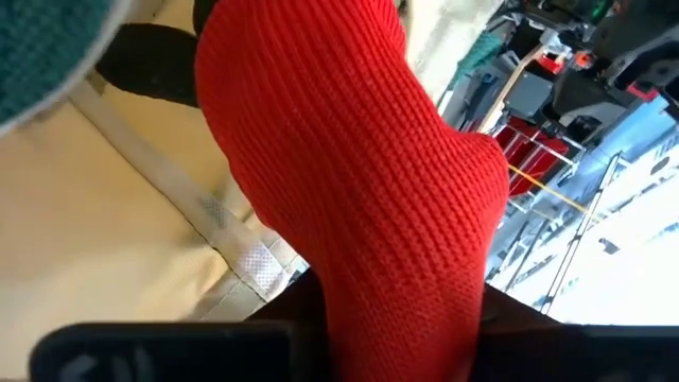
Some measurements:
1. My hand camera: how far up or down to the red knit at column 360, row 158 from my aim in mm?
40 up
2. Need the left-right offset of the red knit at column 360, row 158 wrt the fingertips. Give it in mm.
7 to the left
